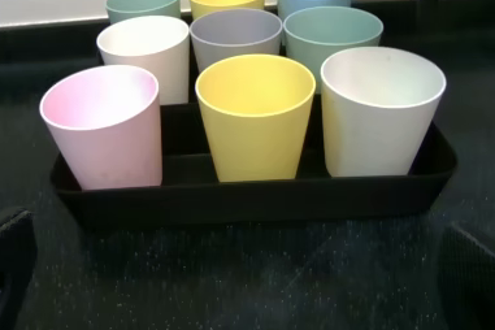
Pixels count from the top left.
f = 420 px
Q: Determine the physical width of the white cup @ (385, 83). Tell me briefly.
A: 6.9 centimeters, roughly.
Q: Give your best guess for how wide the pink cup @ (99, 104) is. Tell me briefly.
A: About 7.1 centimeters across.
Q: What gripper opening do I need for the yellow cup @ (255, 88)? Answer in a sentence.
A: I'd say 6.8 centimeters.
